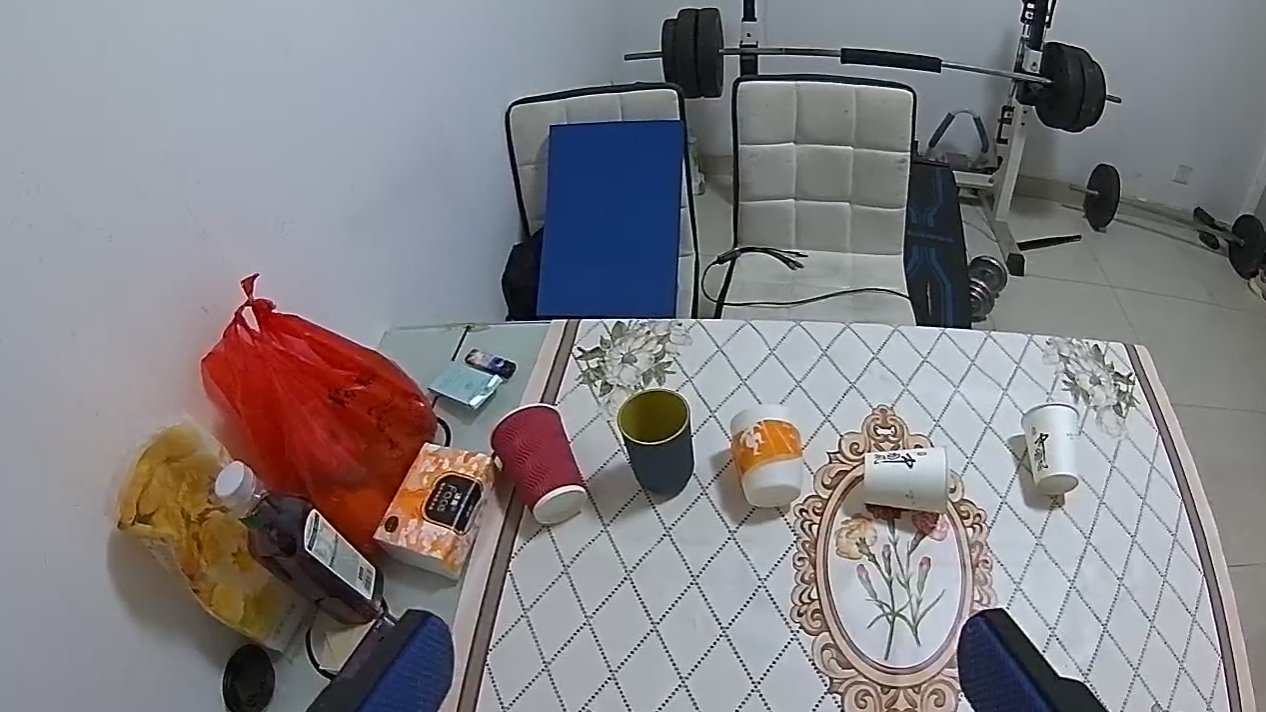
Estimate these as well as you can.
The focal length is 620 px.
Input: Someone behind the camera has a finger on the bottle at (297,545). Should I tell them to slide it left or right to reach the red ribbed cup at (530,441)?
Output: right
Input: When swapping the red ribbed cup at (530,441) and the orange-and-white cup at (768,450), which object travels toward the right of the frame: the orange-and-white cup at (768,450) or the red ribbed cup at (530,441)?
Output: the red ribbed cup
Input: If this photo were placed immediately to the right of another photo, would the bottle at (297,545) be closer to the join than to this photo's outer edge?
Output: yes
